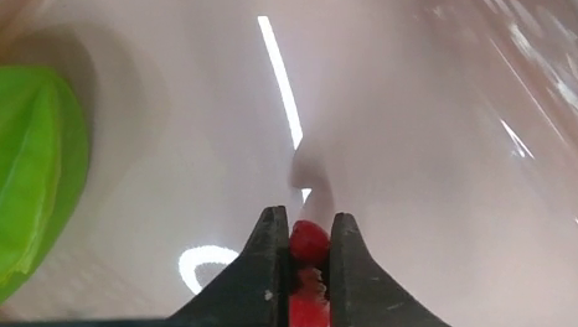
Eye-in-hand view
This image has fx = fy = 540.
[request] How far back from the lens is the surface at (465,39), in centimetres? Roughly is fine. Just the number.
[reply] 14
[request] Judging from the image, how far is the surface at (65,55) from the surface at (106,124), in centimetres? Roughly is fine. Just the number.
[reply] 2
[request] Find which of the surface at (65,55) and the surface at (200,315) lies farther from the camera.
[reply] surface at (65,55)
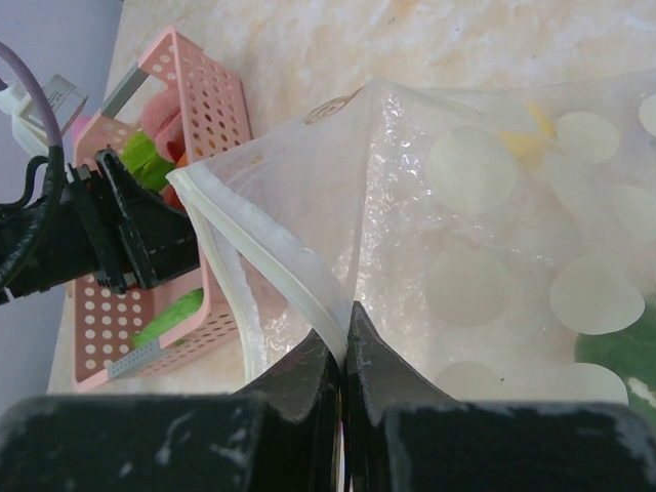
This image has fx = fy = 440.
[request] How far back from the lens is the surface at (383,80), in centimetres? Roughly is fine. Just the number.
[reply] 34
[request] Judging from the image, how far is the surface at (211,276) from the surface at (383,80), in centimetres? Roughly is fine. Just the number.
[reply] 20
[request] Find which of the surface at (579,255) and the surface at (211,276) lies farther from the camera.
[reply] surface at (211,276)
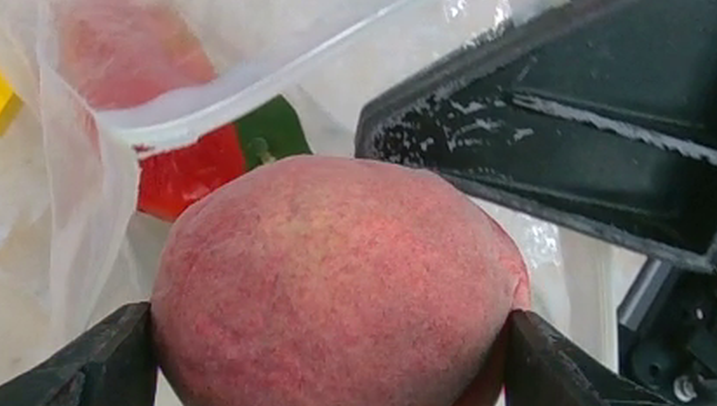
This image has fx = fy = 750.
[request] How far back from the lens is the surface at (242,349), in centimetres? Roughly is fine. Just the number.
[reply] 12
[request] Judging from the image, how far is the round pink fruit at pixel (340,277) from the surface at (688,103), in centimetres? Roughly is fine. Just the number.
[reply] 9
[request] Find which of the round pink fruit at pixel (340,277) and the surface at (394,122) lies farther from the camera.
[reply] surface at (394,122)
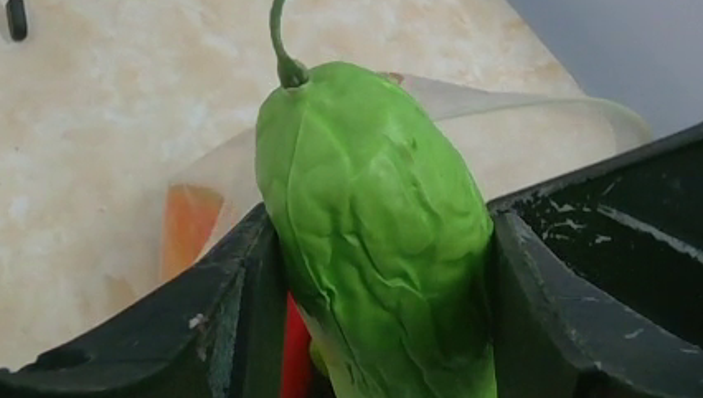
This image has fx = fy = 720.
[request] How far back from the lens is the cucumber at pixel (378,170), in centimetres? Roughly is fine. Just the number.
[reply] 11
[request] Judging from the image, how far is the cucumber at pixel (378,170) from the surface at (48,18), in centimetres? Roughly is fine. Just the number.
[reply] 38
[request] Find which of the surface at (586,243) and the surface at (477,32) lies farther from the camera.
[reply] surface at (477,32)
